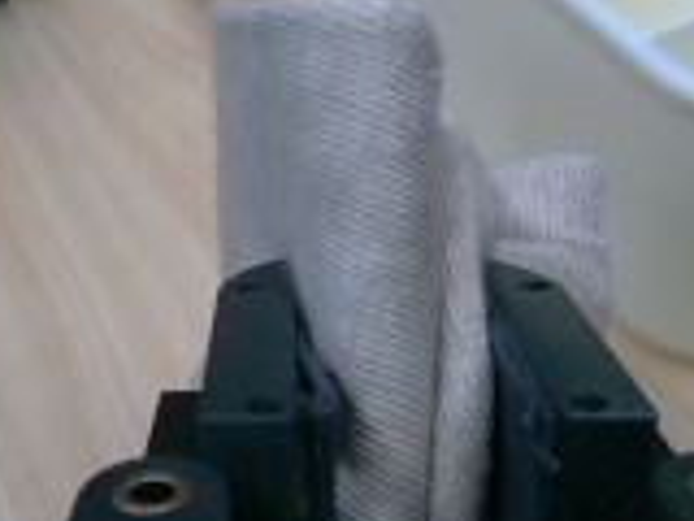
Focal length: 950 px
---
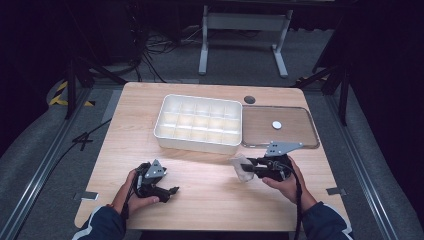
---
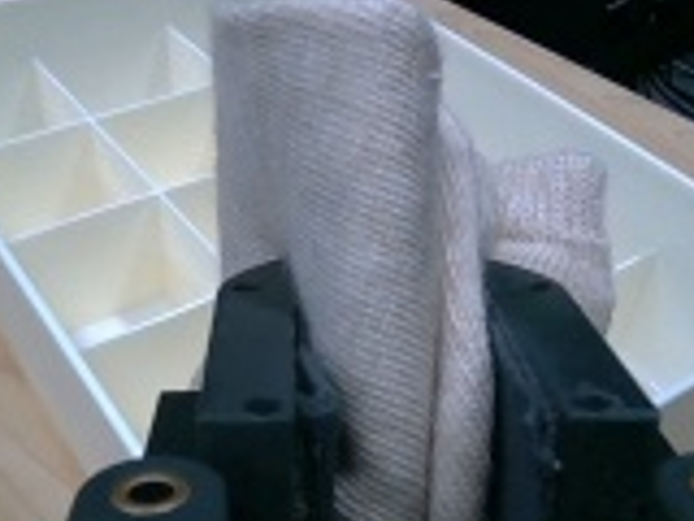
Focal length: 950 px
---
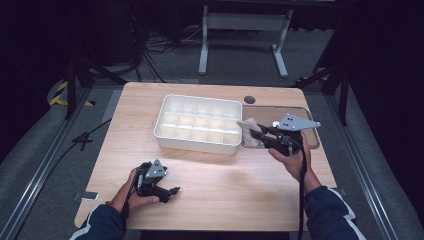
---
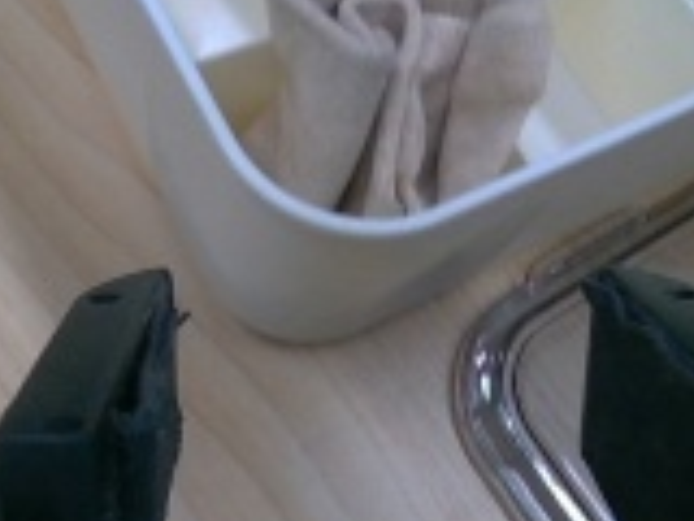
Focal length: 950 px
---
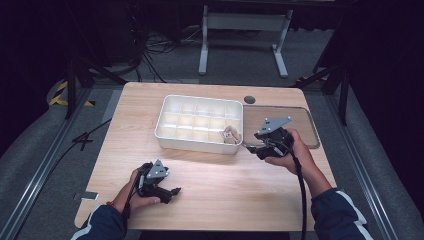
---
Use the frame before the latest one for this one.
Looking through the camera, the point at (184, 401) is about 21.4 centimetres away.
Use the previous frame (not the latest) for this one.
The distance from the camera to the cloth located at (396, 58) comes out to 18.2 centimetres.
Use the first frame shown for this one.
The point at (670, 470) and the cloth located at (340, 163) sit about 3.7 centimetres from each other.
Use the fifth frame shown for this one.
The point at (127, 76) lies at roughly 20.5 centimetres from the camera.
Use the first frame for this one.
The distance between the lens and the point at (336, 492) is 8.4 centimetres.
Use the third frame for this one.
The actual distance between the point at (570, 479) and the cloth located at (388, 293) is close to 2.3 centimetres.
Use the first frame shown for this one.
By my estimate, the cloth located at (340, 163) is 8.5 centimetres from the camera.
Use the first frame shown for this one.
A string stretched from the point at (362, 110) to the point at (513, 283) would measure 2.4 centimetres.
